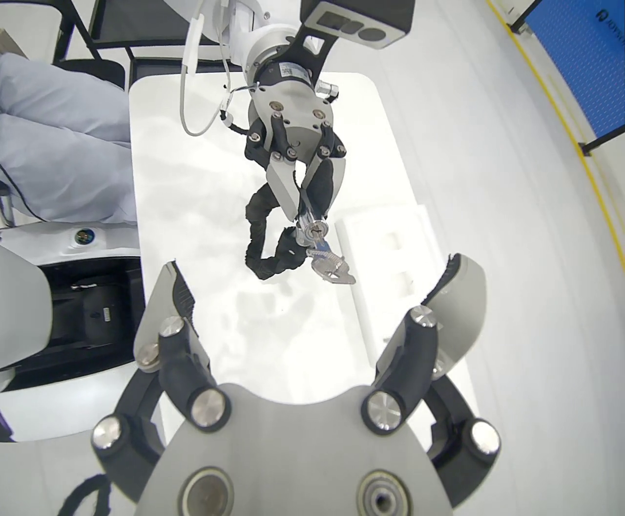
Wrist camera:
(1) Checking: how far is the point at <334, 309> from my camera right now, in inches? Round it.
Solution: In this image, the depth of the point at <334, 309> is roughly 18 in.
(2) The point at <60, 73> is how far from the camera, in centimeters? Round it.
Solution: The camera is separated from the point at <60, 73> by 50 cm.
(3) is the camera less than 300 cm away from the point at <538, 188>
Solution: yes
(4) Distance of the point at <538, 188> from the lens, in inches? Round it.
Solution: Along the camera's viewing axis, the point at <538, 188> is 60 in out.
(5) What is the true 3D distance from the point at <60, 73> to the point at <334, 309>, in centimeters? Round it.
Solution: The point at <334, 309> lies at a distance from the point at <60, 73> of about 85 cm.
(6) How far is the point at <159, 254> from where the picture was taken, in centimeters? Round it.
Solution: The depth of the point at <159, 254> is 42 cm.
